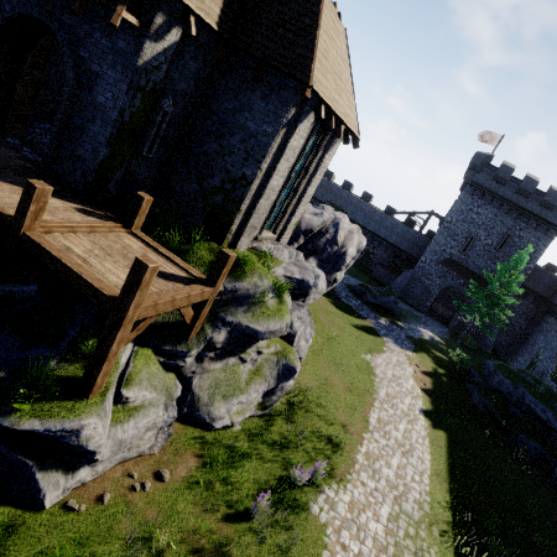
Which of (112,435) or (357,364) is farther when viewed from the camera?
(357,364)

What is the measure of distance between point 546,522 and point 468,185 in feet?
103

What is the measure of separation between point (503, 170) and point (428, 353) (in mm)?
20868

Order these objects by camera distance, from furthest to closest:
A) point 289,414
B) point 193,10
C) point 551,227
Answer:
point 551,227 → point 289,414 → point 193,10

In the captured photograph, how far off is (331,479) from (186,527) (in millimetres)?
4996

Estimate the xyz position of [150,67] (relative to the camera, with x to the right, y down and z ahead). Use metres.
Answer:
(-3.32, -5.57, 10.74)

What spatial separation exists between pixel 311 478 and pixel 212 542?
383cm

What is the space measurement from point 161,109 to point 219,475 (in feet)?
34.1

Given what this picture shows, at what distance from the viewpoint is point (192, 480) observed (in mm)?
10229

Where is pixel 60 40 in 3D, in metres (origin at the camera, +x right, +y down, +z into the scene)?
(-5.66, -6.27, 10.95)

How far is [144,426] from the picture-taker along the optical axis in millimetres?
9775

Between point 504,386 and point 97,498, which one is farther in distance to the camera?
point 504,386

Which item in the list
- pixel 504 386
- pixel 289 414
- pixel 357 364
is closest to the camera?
pixel 289 414

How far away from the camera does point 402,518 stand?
1240 cm

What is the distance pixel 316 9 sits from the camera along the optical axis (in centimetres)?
1228

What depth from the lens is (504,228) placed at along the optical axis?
124 ft

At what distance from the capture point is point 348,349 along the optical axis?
21.8m

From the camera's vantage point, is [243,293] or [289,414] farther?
[289,414]

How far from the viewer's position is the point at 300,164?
15.5 metres

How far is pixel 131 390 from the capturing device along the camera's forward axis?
978 centimetres

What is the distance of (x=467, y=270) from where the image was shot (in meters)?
39.5

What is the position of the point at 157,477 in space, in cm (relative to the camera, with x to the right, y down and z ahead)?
(-279, 468, 989)

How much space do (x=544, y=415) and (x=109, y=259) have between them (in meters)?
24.5
